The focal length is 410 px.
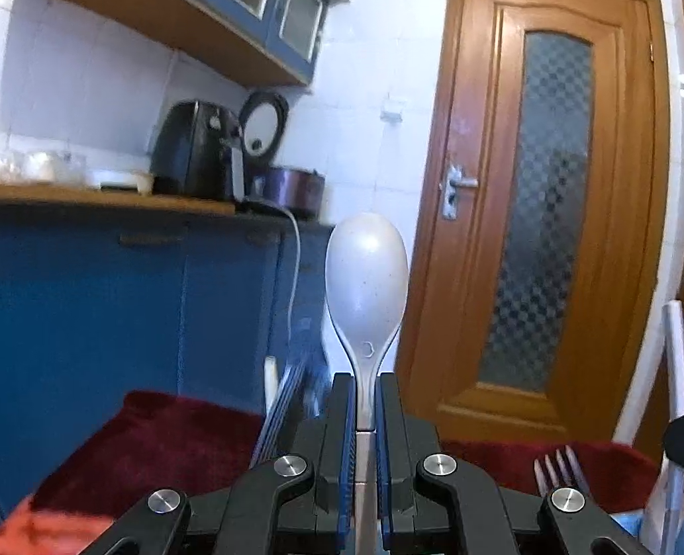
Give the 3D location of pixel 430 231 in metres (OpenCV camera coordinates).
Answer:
(0.295, -0.155, 1.338)

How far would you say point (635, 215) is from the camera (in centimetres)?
109.3

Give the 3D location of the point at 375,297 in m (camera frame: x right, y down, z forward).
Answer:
(0.010, 0.006, 0.124)

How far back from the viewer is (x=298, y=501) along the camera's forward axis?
7.3cm

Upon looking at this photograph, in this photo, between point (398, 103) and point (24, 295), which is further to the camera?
point (398, 103)

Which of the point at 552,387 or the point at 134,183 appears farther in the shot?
the point at 552,387

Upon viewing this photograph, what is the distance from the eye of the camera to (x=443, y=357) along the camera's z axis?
135.2 centimetres

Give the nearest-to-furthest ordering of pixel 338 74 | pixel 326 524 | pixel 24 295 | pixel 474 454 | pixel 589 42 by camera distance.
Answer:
1. pixel 326 524
2. pixel 474 454
3. pixel 24 295
4. pixel 589 42
5. pixel 338 74

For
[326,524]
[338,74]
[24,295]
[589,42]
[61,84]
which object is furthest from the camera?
[338,74]

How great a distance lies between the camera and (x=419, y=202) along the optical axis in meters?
1.369

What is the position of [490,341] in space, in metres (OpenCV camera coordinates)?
(0.500, 0.217, 1.301)

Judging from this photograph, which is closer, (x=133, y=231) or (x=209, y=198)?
(x=133, y=231)

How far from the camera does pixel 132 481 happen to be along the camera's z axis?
0.248 m

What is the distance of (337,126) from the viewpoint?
1.449 m

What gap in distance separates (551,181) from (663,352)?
0.676 metres

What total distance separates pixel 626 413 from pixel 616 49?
1309 millimetres

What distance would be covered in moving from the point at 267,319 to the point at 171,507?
106.1 centimetres

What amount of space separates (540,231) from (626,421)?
2.475 feet

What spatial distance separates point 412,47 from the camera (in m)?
1.324

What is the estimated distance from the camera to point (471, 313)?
1312 mm

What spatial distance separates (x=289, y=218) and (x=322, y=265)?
33.9 centimetres

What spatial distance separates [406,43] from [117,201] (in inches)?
48.33

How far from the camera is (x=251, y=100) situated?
1.266 meters
